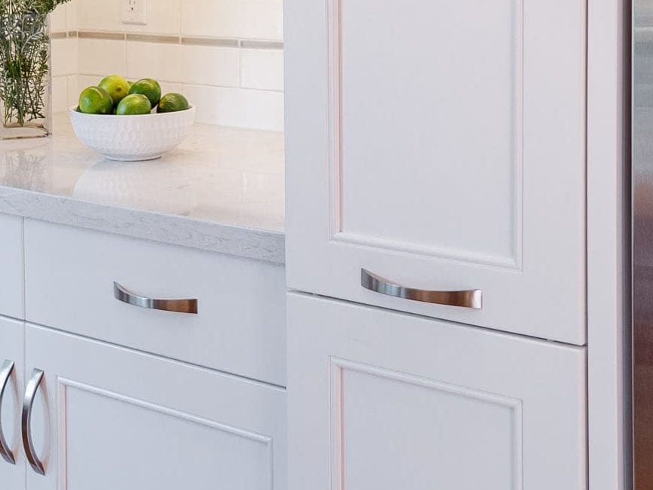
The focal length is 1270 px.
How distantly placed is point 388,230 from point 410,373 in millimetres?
169

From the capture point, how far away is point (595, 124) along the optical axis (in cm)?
129

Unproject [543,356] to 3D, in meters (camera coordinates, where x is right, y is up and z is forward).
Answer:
(0.23, -0.12, 1.37)

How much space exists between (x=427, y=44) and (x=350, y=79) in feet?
0.37

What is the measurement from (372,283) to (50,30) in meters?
1.39

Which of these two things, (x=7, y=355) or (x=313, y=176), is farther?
(x=7, y=355)

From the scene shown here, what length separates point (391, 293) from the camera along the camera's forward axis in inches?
57.5

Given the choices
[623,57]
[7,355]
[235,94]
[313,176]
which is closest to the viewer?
[623,57]

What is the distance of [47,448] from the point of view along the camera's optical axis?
2029mm

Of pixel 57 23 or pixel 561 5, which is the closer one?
pixel 561 5

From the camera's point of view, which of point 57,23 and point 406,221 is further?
point 57,23

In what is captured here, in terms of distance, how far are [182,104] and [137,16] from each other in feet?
1.65

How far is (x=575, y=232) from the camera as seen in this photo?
1.31m

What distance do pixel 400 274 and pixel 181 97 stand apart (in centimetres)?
91

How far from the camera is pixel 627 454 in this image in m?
1.34

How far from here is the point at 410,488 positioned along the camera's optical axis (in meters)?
1.50

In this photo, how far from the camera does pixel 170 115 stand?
221cm

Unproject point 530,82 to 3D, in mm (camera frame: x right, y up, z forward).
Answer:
(213, 170, 1323)

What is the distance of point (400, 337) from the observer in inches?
58.4

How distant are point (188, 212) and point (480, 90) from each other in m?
0.58

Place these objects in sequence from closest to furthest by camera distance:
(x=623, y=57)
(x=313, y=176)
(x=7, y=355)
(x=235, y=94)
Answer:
(x=623, y=57) < (x=313, y=176) < (x=7, y=355) < (x=235, y=94)

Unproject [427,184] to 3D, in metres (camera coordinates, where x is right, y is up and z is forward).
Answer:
(0.11, 0.07, 1.42)

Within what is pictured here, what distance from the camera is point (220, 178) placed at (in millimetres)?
2067
